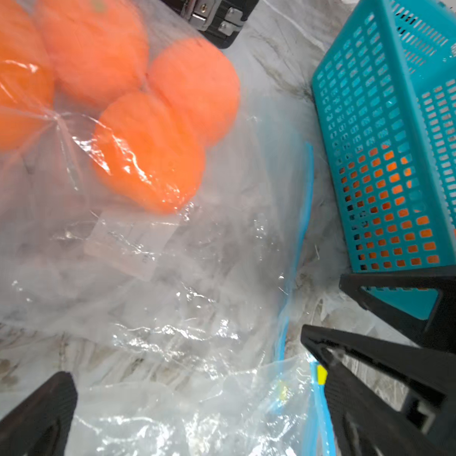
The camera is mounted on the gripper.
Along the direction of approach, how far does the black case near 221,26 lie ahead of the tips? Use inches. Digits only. 9.0
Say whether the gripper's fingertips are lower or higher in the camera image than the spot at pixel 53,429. higher
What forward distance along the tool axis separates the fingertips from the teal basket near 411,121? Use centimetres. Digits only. 17.8
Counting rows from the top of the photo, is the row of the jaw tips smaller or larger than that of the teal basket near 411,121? larger
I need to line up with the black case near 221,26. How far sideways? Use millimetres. right: 19
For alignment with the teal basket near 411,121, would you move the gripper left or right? right
